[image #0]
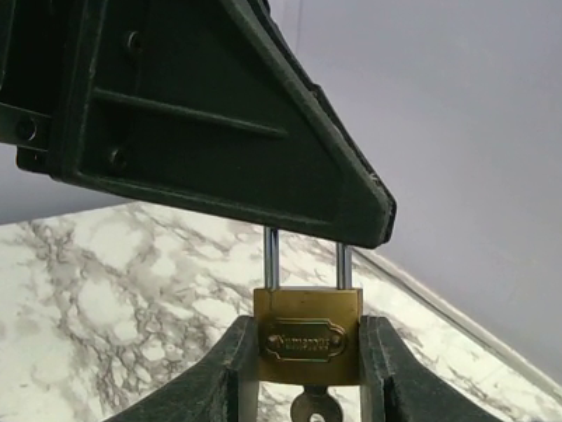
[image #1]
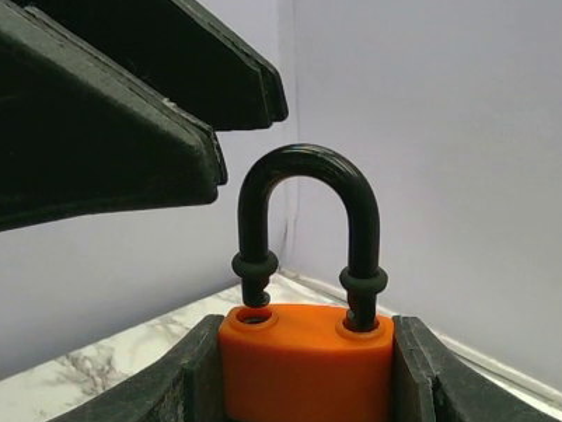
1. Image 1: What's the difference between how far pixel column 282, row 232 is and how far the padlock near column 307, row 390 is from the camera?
The extra depth of pixel column 282, row 232 over the padlock near column 307, row 390 is 83.5 centimeters.
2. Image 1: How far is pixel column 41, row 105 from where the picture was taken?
Pixel column 41, row 105 is at a depth of 10.0 centimeters.
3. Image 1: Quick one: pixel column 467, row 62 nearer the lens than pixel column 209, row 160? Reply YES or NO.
NO
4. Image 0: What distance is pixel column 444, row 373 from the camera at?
The picture puts pixel column 444, row 373 at a depth of 60.1 centimeters.
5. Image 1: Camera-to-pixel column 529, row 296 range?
Looking through the camera, pixel column 529, row 296 is about 65.9 centimeters away.
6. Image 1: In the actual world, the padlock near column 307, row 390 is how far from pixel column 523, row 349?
Between the padlock near column 307, row 390 and pixel column 523, row 349, the distance is 65.1 centimeters.
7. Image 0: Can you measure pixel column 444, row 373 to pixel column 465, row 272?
The Euclidean distance from pixel column 444, row 373 to pixel column 465, row 272 measures 16.2 centimeters.
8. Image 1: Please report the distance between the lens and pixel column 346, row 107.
Relative to the camera, pixel column 346, row 107 sits at a depth of 80.7 centimeters.
